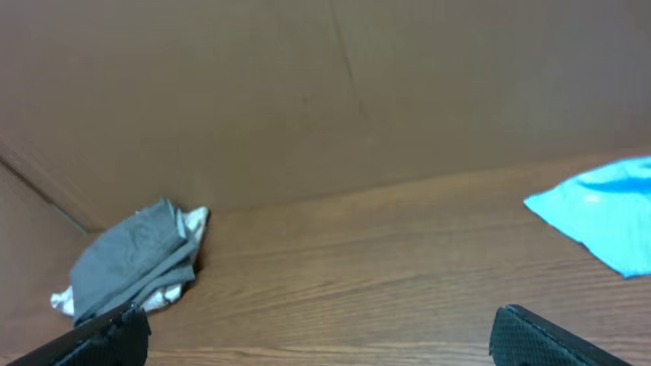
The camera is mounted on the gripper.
Depth reading at the spot at 3,143? Measure in centimetres. around 88.4 cm
How far away does the spot at 46,45 sit from the point where this was shot? Measure in centimetres. around 69.3 cm
checking depth order, the spot at 464,13 or the spot at 507,125 nearer the camera? the spot at 464,13
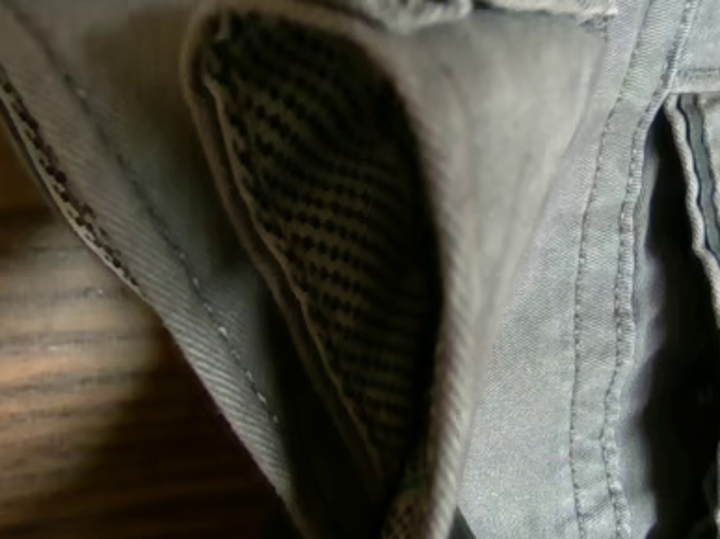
Depth reading at the spot at 6,242? Measure in centimetres. around 7.0 cm
How far away does the spot at 265,125 sit from the point where this was shot? Measure in centimetres. around 7.6 cm
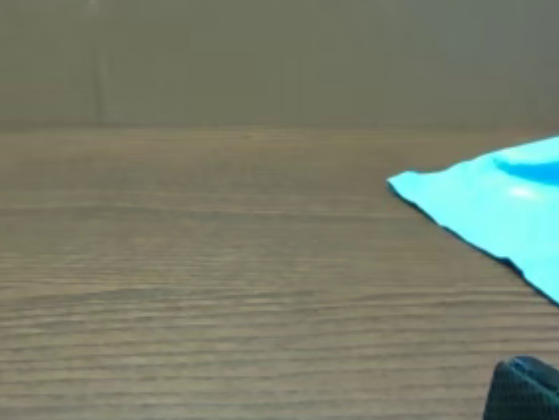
Depth reading at the spot at 514,297? Measure in centimetres. around 42.7 cm
How far away does the spot at 170,283 sit from the point where this was shot? Measure in centimetres. around 41.7 cm
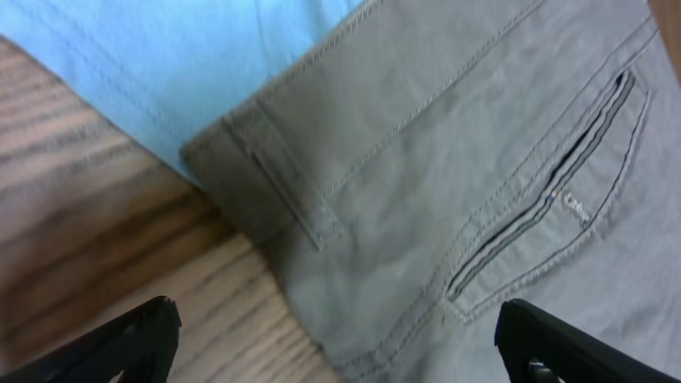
Depth reading at the spot at 514,345? Measure in centimetres. around 8.7 cm
How far away does the spot at 269,355 sit from the point where this was shot? Measure in centimetres. around 13.5 cm
